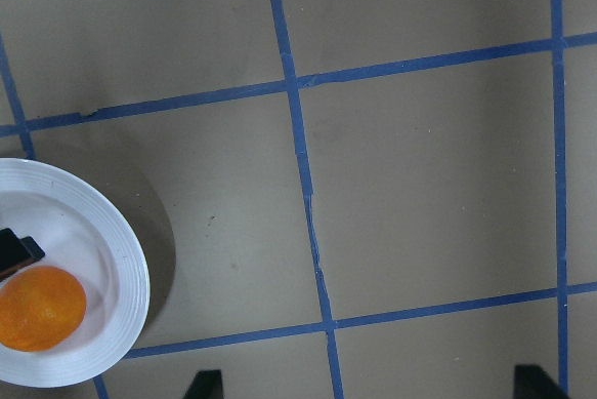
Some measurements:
The orange at (42,298) is the target; the vertical direction the white round plate at (48,205) needs to travel in the image is down.
Side of the orange at (42,298) the gripper is on (as seen in the image): right
To align with the gripper, the white round plate at (48,205) must be shifted in the image frame to the right.
